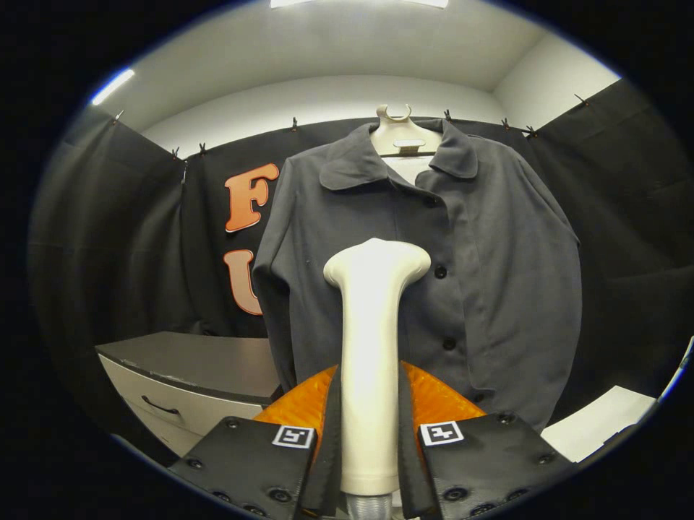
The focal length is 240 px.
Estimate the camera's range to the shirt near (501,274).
About 10.2 inches.
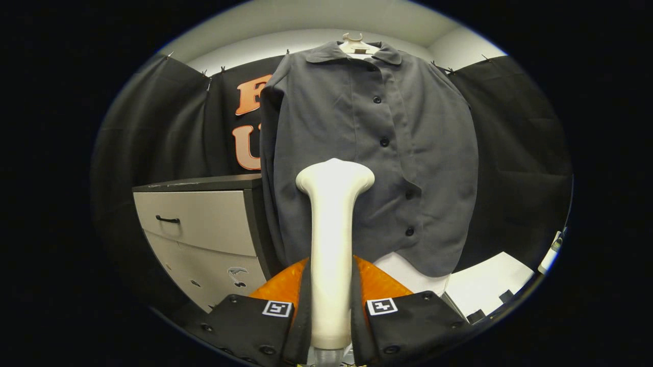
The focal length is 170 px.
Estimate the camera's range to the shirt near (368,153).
About 10.8 inches.
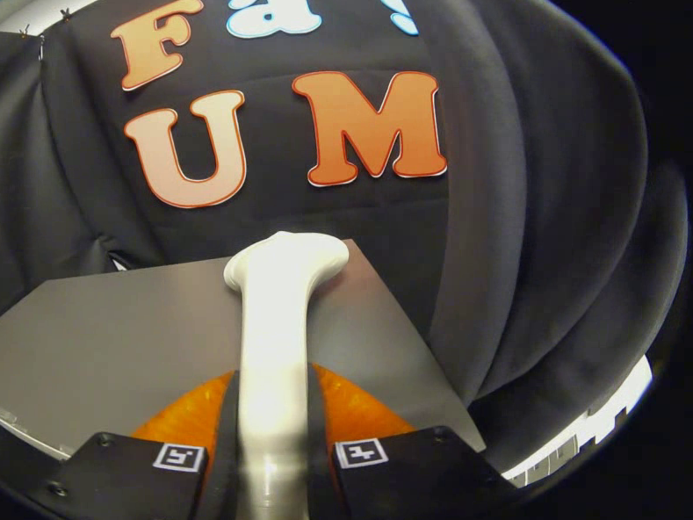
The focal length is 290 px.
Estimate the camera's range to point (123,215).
About 25.5 inches.
